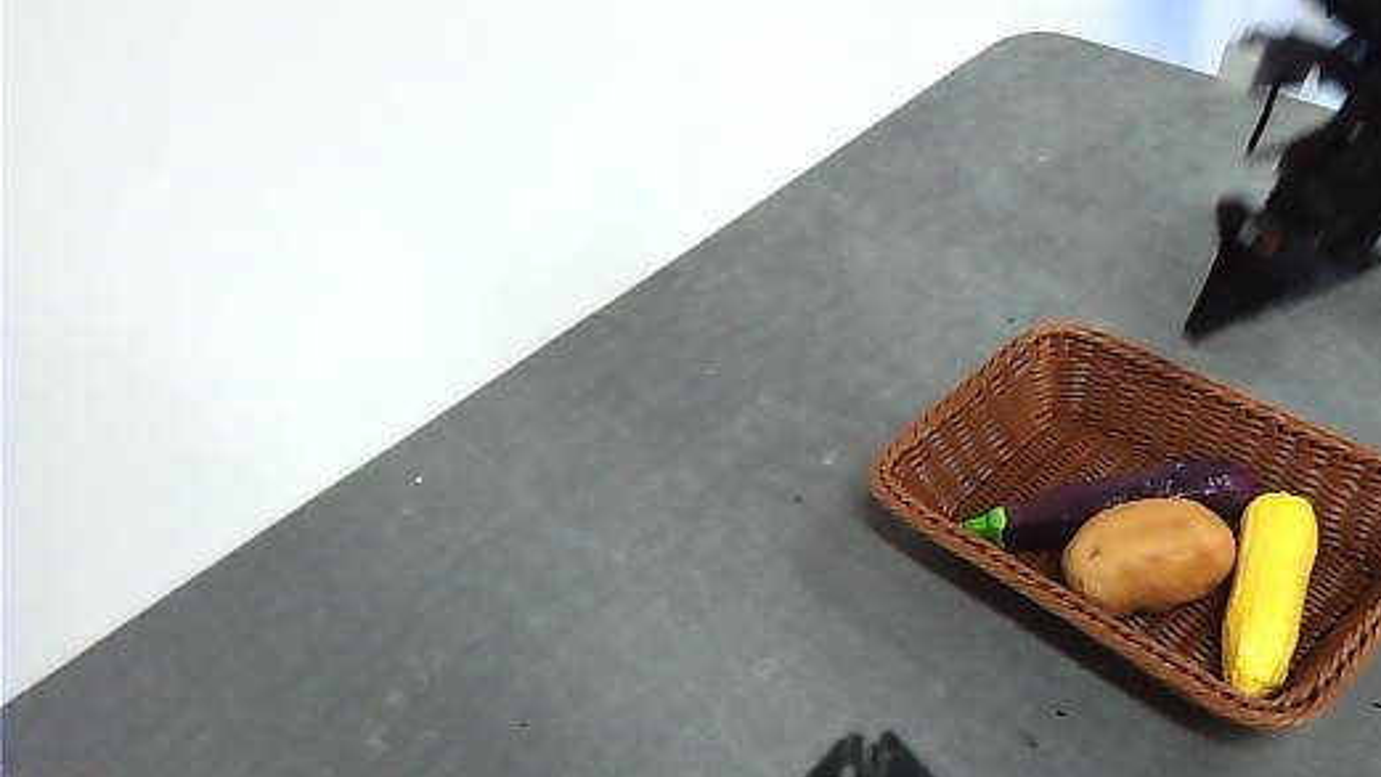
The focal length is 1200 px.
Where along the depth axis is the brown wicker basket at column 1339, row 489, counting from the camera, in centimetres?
It's 69.0 centimetres away.
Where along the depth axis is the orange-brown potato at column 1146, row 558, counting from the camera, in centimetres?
It's 65.2 centimetres away.
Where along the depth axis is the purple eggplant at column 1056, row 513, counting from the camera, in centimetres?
It's 70.7 centimetres away.
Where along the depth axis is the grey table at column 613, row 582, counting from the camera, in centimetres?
It's 76.7 centimetres away.
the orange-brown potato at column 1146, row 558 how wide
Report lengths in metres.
Somewhere near 0.062 metres.
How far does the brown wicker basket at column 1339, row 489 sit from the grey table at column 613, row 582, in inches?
Straight line: 17.4 inches.
